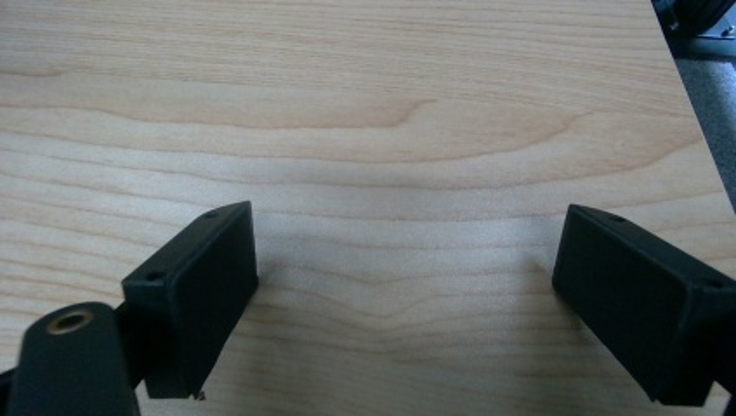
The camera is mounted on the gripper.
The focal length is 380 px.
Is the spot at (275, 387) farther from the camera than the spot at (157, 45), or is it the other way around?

The spot at (157, 45).

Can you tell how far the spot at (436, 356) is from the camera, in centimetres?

12.4 centimetres.

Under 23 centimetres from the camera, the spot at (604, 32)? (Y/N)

Y.

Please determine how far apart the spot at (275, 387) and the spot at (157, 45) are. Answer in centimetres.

15.5 centimetres.

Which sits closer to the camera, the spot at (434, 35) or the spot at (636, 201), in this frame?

The spot at (636, 201).

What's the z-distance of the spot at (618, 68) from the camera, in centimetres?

16.6 centimetres.

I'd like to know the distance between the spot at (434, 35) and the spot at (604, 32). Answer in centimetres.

8.0 centimetres.

